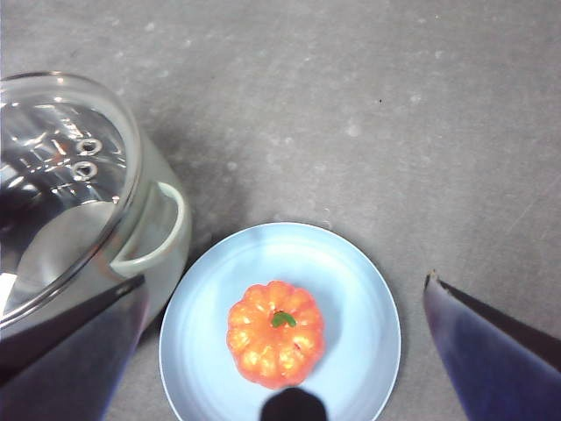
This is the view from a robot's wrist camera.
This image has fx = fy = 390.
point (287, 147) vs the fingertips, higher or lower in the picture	higher
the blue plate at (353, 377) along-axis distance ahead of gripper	13.8cm
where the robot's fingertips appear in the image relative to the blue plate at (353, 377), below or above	above
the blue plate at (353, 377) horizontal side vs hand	right
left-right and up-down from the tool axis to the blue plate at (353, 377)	right 5.5cm and down 17.4cm
